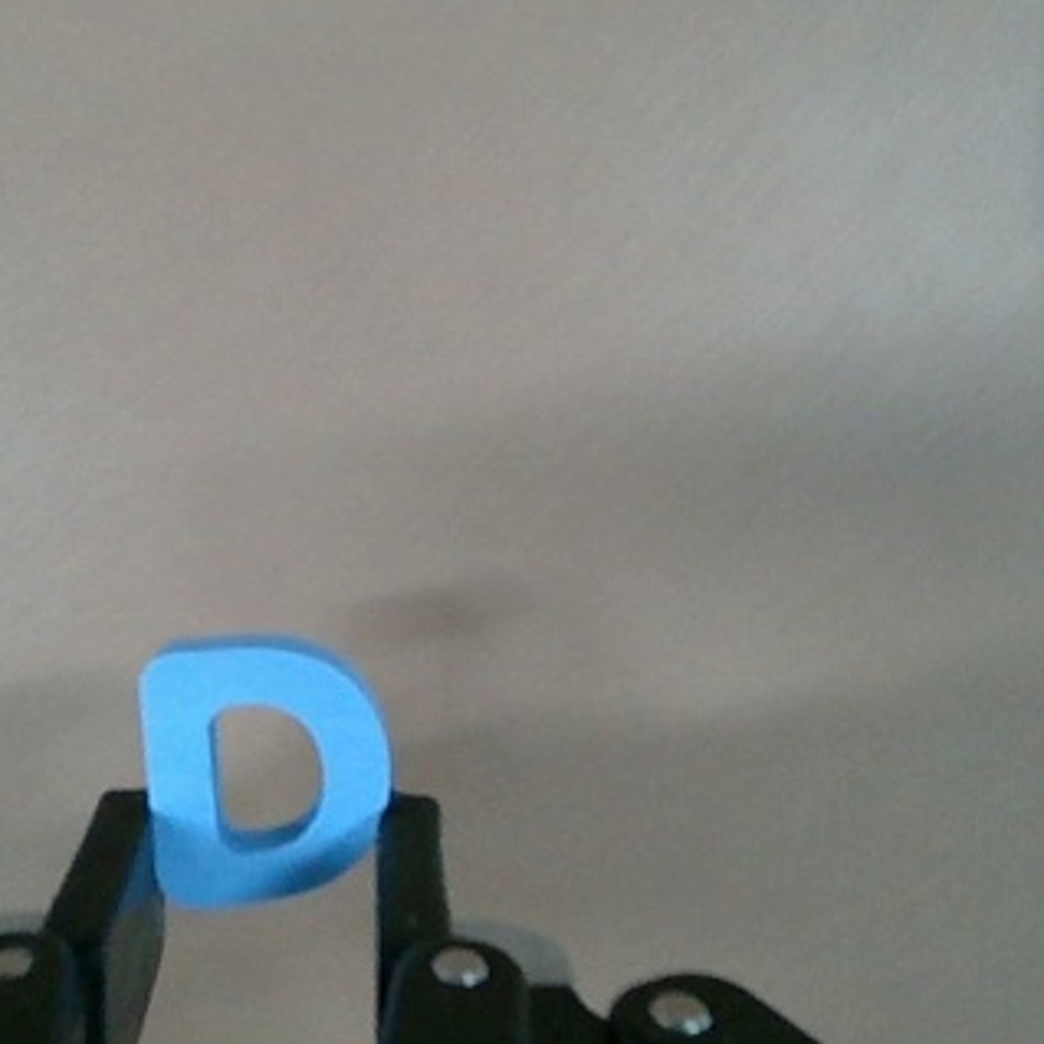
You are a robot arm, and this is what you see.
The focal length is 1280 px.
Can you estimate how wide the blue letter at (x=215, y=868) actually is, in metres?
0.028 m
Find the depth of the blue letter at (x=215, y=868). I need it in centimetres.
15.1 cm
